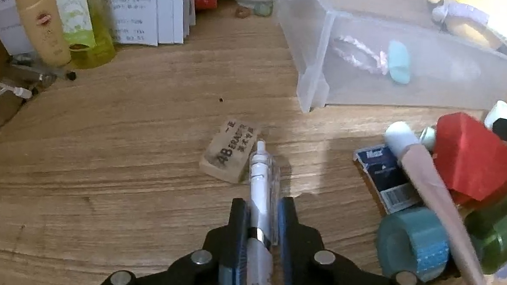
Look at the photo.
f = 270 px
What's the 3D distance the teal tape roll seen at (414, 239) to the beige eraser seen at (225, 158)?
10.4 cm
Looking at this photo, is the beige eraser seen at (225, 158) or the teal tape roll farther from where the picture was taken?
the beige eraser
